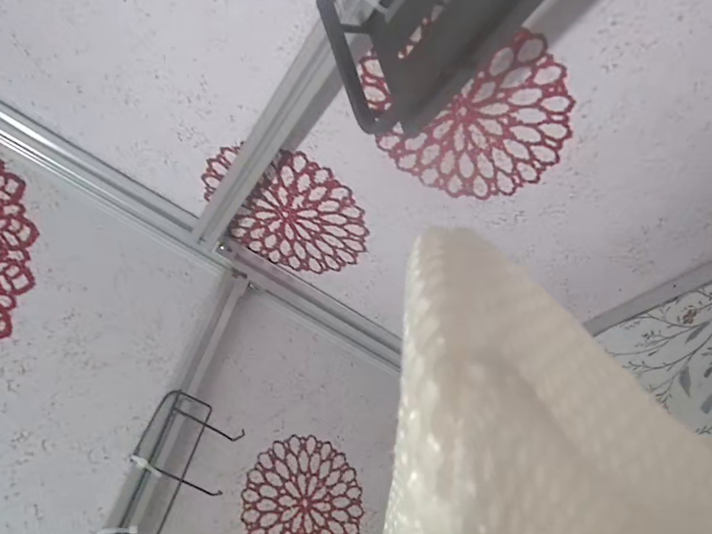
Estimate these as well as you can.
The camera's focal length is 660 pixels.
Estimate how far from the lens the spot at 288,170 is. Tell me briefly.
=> The spot at 288,170 is at a depth of 0.781 meters.
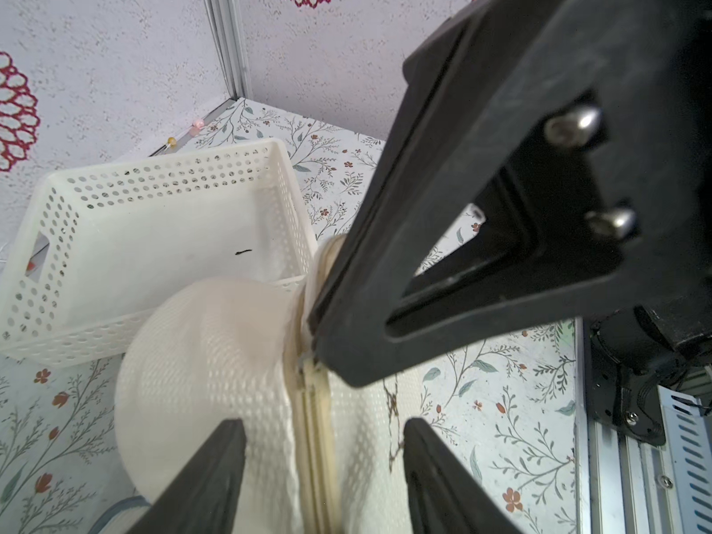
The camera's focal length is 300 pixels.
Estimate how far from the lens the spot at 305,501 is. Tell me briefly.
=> The spot at 305,501 is at a depth of 0.087 meters.
